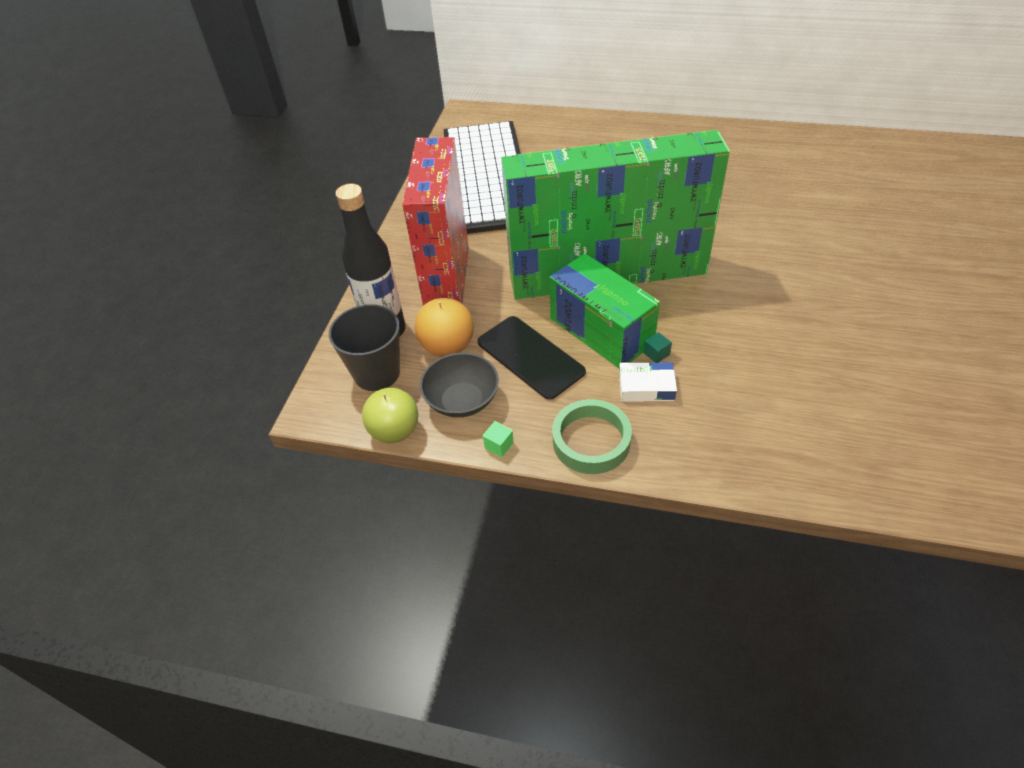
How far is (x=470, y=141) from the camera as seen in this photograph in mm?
1338

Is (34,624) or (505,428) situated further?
(34,624)

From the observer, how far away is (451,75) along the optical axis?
142.7 cm

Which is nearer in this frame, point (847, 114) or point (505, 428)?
point (505, 428)

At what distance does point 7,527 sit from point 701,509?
163.4 centimetres

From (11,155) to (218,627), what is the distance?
7.300 ft

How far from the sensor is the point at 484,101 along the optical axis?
1.453 meters

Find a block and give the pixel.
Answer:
(657, 347)

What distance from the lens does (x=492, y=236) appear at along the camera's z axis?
1181 millimetres

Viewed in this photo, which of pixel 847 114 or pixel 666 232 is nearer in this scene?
pixel 666 232

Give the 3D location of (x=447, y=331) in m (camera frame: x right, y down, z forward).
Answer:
(-0.084, -0.068, 0.966)

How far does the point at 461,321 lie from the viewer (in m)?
0.974

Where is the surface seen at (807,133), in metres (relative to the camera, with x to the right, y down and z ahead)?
(0.523, -0.444, 1.318)

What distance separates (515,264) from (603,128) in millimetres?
479

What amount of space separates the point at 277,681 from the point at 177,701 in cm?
98.5

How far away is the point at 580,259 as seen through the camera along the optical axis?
39.81 inches

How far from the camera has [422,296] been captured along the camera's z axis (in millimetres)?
1045

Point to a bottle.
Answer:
[366, 256]

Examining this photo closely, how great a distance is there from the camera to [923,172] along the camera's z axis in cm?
122.5
